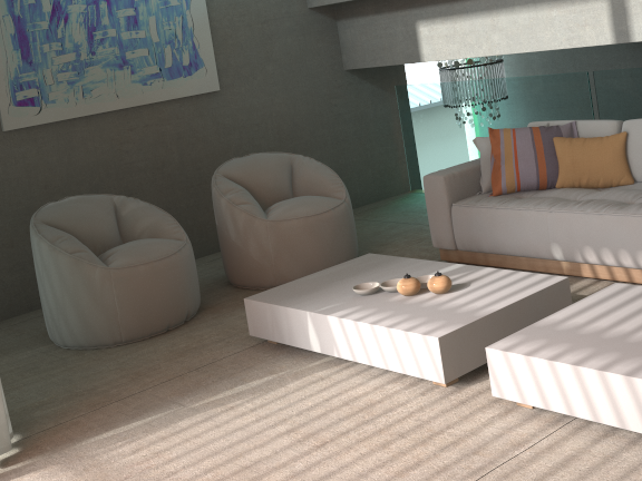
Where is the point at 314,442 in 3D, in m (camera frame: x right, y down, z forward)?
(-0.02, 0.78, 4.03)

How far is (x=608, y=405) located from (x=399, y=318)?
1.18 meters

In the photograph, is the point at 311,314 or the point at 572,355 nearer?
the point at 572,355

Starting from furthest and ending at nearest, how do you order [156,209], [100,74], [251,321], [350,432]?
[100,74] → [156,209] → [251,321] → [350,432]

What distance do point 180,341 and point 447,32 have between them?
10.6ft

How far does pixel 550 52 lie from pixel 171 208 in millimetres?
3716

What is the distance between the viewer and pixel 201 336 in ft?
18.6

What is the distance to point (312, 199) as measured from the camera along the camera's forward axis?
650 cm

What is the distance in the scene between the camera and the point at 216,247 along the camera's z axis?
7747 mm

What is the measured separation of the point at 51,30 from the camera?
6729mm

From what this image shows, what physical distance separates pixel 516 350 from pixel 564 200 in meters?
1.96

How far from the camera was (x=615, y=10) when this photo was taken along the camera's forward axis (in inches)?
243

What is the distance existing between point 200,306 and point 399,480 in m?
2.91

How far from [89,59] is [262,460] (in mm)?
3906

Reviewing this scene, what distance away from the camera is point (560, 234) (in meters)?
5.49

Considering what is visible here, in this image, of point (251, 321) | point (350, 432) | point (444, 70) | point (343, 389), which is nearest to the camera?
point (350, 432)

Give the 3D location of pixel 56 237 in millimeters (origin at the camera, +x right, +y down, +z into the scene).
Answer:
(-1517, -24, 5777)

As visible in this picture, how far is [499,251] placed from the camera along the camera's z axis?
5893mm

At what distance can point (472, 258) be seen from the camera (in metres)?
6.14

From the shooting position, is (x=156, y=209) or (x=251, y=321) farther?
(x=156, y=209)

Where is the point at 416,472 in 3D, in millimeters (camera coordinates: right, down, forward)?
(339, 807, 3632)

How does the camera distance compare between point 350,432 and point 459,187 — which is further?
point 459,187

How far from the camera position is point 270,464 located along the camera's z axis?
390 centimetres
